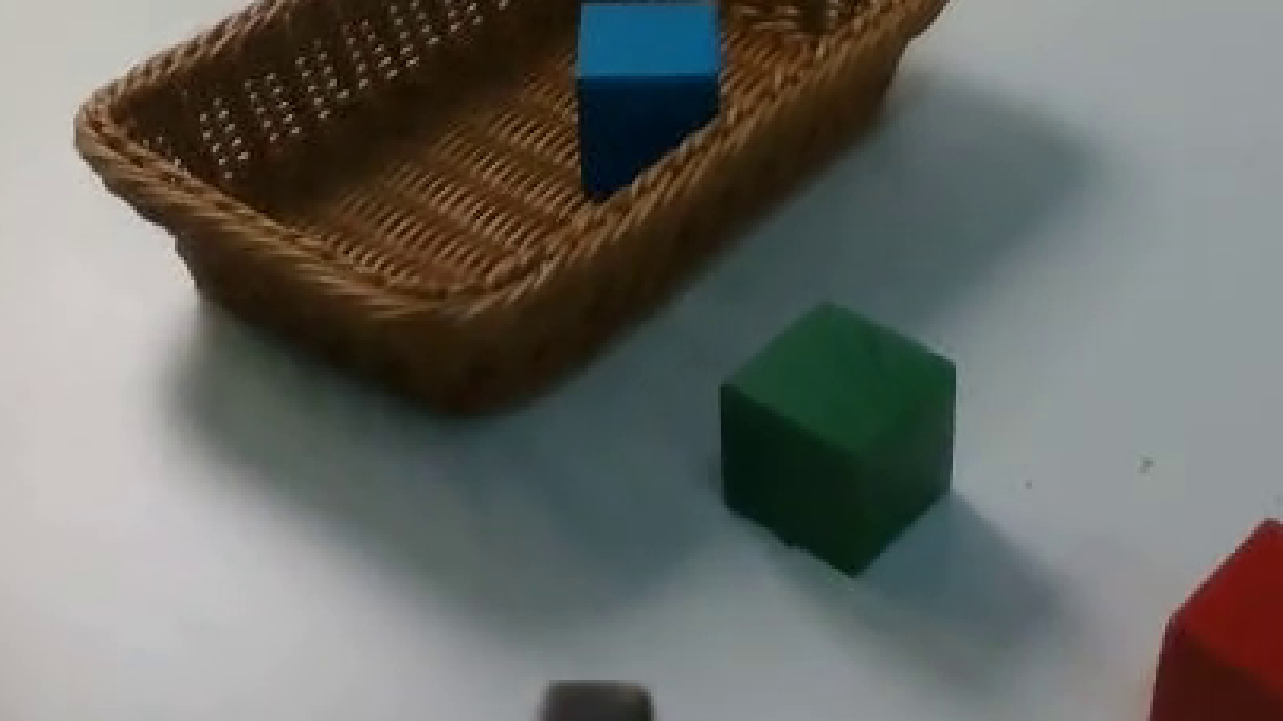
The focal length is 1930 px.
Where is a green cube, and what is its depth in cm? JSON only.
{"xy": [839, 414], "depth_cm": 54.2}
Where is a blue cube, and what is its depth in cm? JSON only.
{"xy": [643, 55], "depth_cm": 67.1}
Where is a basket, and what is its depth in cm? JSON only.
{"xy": [354, 154], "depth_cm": 72.9}
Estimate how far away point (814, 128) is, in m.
0.682
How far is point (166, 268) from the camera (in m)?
0.695
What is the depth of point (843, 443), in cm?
53.3
